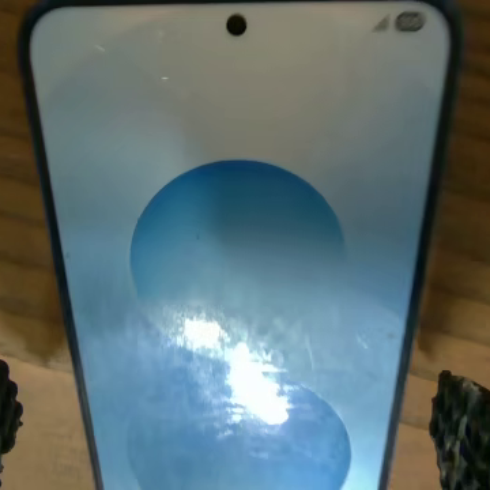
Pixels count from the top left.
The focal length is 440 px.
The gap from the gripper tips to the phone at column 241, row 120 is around 0.06 meters.
